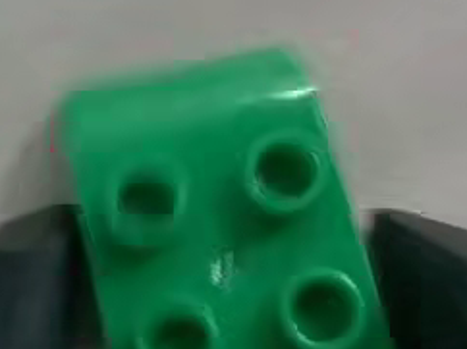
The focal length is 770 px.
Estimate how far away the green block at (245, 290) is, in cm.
8.7
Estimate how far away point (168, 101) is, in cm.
9.3
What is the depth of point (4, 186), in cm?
10.6
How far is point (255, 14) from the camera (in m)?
0.113
